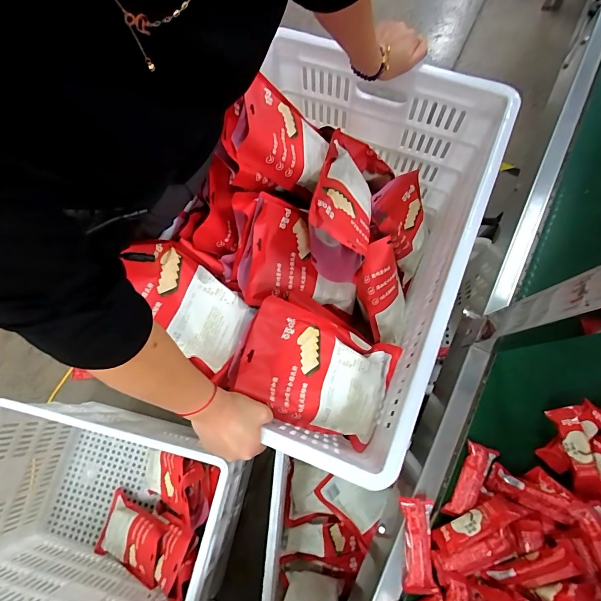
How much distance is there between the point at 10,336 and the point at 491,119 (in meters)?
1.738

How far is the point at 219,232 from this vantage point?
0.603 metres

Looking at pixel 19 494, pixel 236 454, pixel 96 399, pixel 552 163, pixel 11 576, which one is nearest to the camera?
pixel 236 454

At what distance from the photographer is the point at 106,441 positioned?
4.117 ft

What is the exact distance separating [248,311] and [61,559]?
1.084m

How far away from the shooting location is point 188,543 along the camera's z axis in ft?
3.289

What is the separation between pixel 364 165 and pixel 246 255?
346 mm

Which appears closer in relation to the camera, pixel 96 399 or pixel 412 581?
pixel 412 581

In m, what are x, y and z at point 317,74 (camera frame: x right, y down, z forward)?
(0.033, -0.440, 0.708)

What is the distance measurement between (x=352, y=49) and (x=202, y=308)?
45.1 cm

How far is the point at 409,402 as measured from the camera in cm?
50.3

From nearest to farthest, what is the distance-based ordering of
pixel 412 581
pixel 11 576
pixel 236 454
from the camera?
pixel 236 454, pixel 412 581, pixel 11 576

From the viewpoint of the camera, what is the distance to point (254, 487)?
1.170 meters

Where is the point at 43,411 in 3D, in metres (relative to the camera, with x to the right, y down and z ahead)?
(-0.676, 0.291, 0.955)

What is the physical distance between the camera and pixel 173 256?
55.2cm

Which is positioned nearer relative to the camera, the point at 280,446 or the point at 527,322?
the point at 280,446

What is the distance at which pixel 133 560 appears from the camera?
3.493 feet

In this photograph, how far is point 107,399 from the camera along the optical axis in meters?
1.318

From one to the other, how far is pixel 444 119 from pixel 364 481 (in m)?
0.643

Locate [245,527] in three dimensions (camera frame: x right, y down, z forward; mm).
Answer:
(-175, 723, 1154)

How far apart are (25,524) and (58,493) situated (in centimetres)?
10.6

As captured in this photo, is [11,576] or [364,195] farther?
[11,576]

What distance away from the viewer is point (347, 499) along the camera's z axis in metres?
0.923
